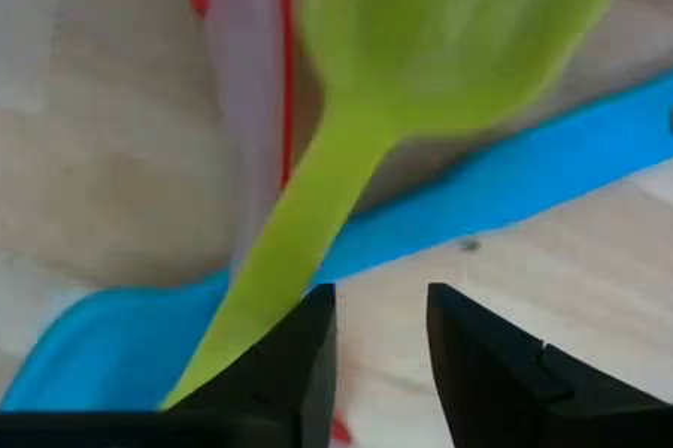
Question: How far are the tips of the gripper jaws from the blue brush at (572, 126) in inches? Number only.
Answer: 2.2

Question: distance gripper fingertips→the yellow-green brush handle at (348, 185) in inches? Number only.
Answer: 1.2

